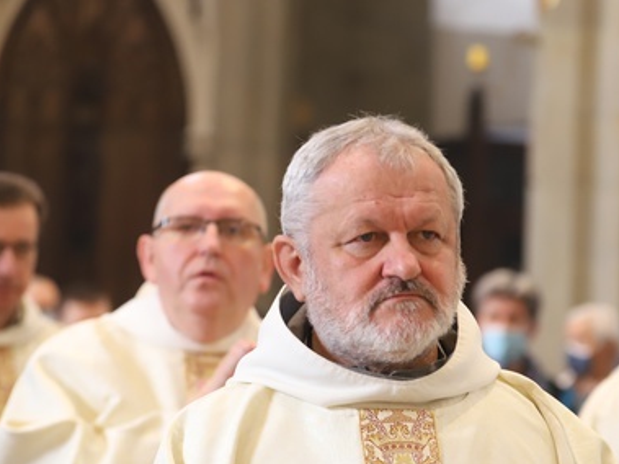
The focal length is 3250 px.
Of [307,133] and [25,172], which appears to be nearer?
[25,172]

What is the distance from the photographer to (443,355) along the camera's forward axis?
7022mm

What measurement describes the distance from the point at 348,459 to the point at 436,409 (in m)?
0.30

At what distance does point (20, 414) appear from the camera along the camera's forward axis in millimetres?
9221

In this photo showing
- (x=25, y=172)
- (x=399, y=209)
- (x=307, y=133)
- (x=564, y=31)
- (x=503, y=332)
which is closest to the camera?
(x=399, y=209)

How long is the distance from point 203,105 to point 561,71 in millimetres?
4922

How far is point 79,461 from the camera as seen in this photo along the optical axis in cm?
890

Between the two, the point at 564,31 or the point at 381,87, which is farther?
the point at 381,87

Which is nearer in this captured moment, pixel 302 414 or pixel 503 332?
pixel 302 414

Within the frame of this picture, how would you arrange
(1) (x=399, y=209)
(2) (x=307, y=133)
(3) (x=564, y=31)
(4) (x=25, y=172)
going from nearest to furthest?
(1) (x=399, y=209) → (3) (x=564, y=31) → (4) (x=25, y=172) → (2) (x=307, y=133)

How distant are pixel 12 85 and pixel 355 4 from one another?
33.2 ft

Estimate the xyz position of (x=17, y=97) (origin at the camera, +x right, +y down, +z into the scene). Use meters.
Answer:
(-2.17, -1.00, 24.18)

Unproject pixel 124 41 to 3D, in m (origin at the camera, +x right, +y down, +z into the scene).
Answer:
(-1.39, -1.43, 24.43)

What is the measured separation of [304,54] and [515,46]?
105 inches

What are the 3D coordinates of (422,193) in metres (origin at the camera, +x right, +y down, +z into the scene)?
(0.23, -0.08, 6.68)

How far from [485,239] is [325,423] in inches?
1047

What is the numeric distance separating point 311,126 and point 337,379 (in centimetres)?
2587

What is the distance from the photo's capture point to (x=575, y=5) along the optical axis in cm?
2046

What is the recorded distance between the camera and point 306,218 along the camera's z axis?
22.5 feet

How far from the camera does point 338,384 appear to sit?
668 centimetres

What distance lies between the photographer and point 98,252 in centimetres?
2456

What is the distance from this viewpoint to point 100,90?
24405mm

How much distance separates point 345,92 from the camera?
3376 cm
